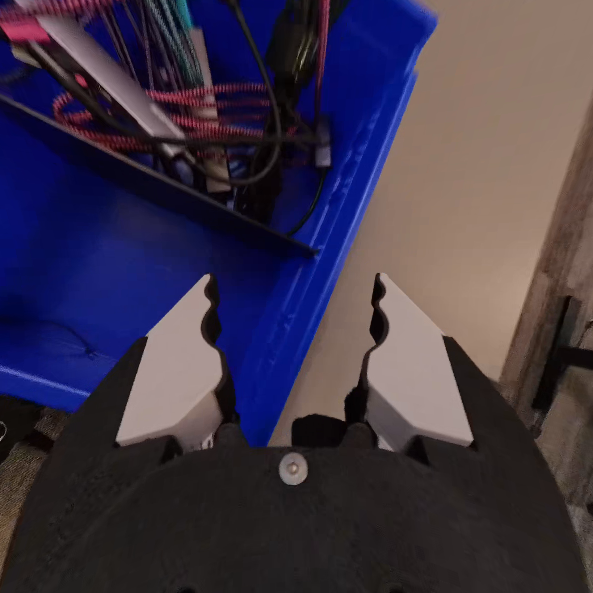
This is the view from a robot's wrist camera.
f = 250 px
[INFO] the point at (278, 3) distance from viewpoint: 5.9 inches
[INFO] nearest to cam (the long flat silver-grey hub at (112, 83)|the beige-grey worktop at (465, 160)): the long flat silver-grey hub
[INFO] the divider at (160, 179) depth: 5.3 inches
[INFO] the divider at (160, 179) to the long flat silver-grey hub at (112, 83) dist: 1.9 inches
